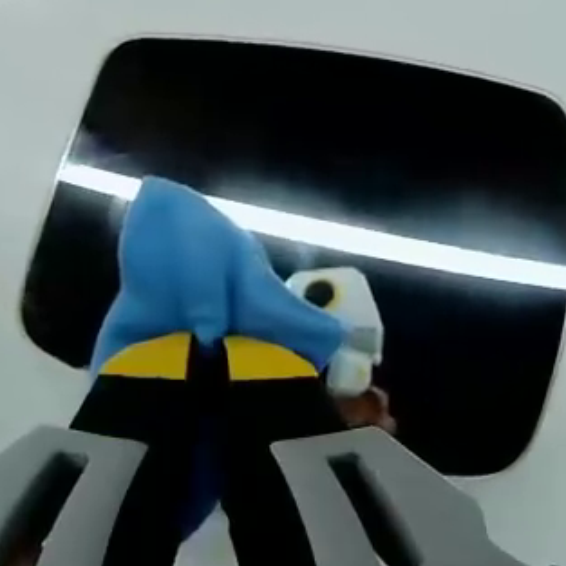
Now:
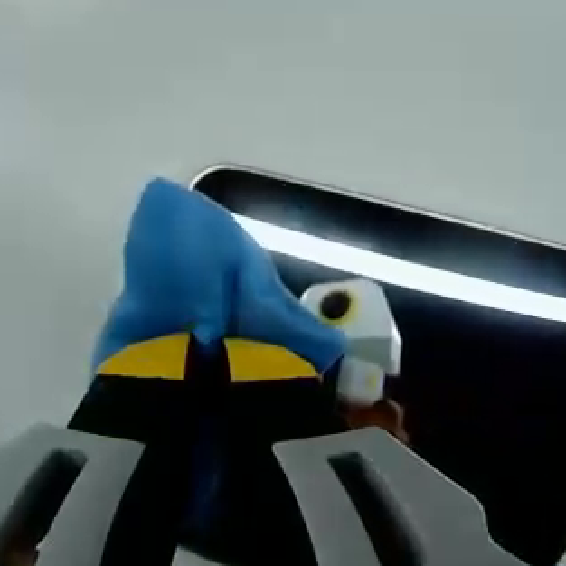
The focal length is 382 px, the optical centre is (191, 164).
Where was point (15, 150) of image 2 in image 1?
out of view
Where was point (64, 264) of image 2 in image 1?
[14, 147]
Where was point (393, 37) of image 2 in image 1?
out of view
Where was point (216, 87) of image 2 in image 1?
[134, 1]
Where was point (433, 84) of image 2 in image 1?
out of view
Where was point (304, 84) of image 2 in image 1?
out of view
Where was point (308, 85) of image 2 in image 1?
out of view
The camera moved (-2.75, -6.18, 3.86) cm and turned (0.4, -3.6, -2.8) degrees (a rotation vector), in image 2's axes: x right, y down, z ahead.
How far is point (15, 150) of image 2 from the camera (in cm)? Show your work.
Same point in image 1: out of view, so can't triangulate
Estimated depth: about 21.4 cm
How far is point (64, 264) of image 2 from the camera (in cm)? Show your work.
Same point in image 1: (14, 147)
Lens distortion: too large to triangulate
Estimated depth: about 17.3 cm
